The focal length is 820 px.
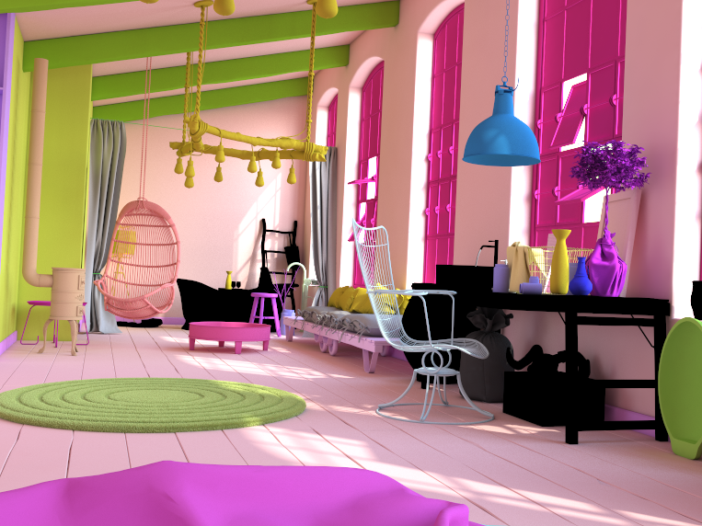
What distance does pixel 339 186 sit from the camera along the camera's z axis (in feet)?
37.9

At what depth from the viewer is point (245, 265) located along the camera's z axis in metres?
13.2

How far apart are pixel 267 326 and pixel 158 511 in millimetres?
7481

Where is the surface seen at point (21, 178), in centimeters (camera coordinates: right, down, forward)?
(-350, -90, 889)

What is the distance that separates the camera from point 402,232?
9.03m

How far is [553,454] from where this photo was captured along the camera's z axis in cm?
413

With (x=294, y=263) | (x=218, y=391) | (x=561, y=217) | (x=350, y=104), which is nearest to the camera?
(x=218, y=391)

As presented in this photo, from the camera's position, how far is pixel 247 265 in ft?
43.4

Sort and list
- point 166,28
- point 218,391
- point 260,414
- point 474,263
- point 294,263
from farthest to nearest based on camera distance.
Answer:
point 294,263
point 166,28
point 474,263
point 218,391
point 260,414

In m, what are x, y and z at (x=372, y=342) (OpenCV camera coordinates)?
(0.19, 0.71, 7.31)

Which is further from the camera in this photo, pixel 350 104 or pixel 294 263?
pixel 294 263

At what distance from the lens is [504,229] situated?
6706 millimetres

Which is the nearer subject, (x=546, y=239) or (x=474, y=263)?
(x=546, y=239)

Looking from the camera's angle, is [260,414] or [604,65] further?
[604,65]

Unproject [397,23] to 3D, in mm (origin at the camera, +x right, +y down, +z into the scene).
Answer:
(549, -2798, 9487)

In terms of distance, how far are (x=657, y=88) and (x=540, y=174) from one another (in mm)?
1790

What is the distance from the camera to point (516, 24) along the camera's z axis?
6.68m

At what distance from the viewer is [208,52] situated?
1033 cm

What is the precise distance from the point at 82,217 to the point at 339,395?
4802mm

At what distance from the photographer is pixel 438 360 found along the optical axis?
22.0 feet

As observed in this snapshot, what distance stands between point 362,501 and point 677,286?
3558mm

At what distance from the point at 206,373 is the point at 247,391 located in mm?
1415

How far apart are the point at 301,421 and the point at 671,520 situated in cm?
232
